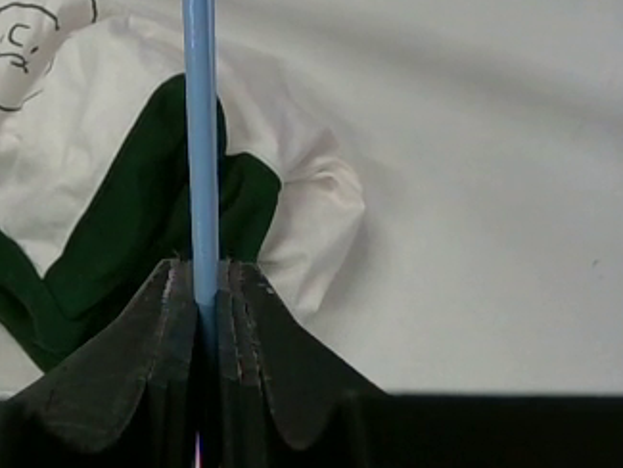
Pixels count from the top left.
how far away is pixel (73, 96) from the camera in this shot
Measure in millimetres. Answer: 385 millimetres, roughly.
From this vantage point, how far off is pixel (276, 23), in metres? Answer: I'd say 0.496 metres.
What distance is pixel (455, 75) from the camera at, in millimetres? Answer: I'd say 486 millimetres.
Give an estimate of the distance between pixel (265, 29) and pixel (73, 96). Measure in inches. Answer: About 6.3 inches, straight-line.
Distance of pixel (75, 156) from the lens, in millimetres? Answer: Depth: 361 millimetres.
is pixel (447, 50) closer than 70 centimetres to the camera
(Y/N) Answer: Y
